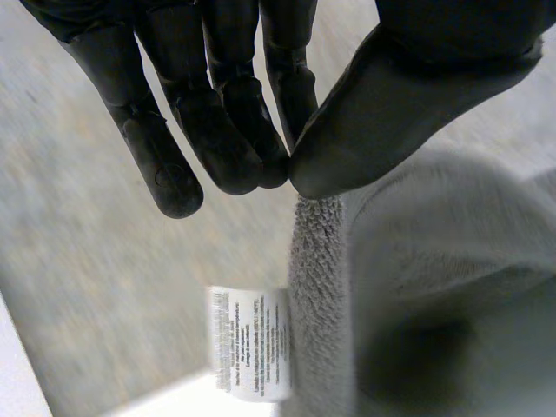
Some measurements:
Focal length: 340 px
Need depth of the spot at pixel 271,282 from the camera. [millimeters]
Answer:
~550 millimeters
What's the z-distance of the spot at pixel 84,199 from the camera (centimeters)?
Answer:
~48.9 centimeters
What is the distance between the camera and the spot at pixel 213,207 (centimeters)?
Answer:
~53.0 centimeters
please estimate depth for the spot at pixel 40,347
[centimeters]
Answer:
~47.5 centimeters
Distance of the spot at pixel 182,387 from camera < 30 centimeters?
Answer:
nope
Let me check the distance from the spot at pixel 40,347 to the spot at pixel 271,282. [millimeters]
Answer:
~341 millimeters
